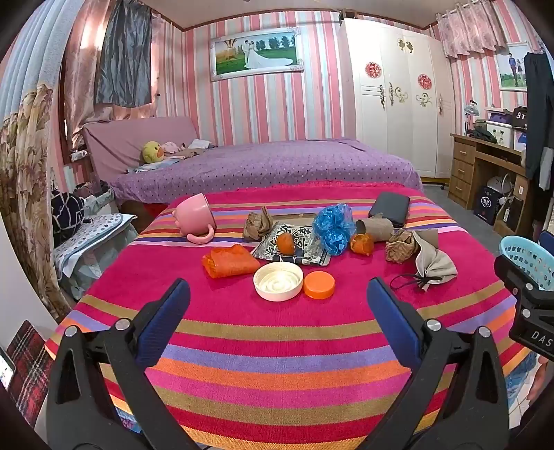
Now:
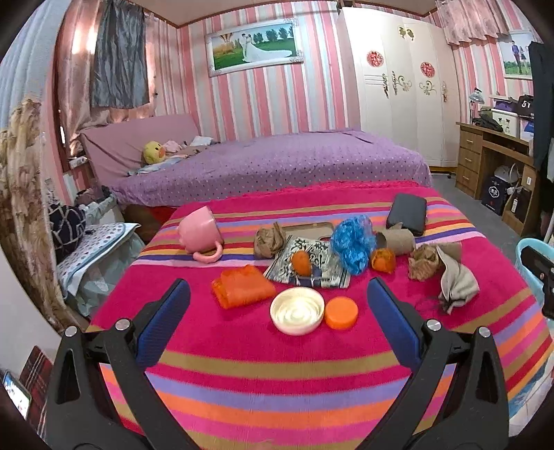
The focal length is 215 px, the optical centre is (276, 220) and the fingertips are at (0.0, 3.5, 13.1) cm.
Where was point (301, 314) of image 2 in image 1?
[282, 284]
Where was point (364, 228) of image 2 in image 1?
[344, 214]
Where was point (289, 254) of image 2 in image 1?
[275, 236]
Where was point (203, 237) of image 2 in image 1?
[197, 220]
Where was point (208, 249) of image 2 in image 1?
[201, 232]
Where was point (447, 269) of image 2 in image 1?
[422, 251]
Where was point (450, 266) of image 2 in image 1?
[426, 248]
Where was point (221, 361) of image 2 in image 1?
[205, 323]
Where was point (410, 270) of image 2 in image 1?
[387, 252]
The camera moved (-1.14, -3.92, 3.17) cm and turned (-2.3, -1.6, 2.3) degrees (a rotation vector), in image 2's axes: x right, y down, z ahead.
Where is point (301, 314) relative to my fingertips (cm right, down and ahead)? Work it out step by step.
Match in image 1: (282, 284)
Lens distortion: too large to triangulate
Estimated depth ≈ 22.4 cm
Right of the camera ≈ 2.8 cm
Down from the camera ≈ 10.5 cm
From the fingertips = (right, down, depth) − fingertips = (2.8, 10.5, 22.4) − (0.0, 3.5, 13.1) = (2.8, 7.0, 9.3) cm
Would the fingertips close on that exact spot? no
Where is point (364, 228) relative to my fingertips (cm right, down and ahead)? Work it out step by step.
Match in image 1: (344, 214)
Lens distortion: small
Without the rotation = (344, 214) rotated by (2.3, 1.6, -2.3) degrees = (350, 202)
Shift in y = 202 − 228 = -26 px
Pixels from centre = 202 − 220 = -18 px
Depth = (focal length × move down − pixels from centre × move ahead) / shift = (215 × (-3.92) − (-18) × 3.17) / (-26) = (-842.8 − (-57.06)) / (-26) = -785.74 / (-26) = 30.2 cm
Right of the camera ≈ 13.0 cm
Down from the camera ≈ 1.2 cm
From the fingertips = (right, down, depth) − fingertips = (13.0, 1.2, 30.2) − (0.0, 3.5, 13.1) = (13.0, -2.3, 17.1) cm
Would the fingertips close on that exact spot? no
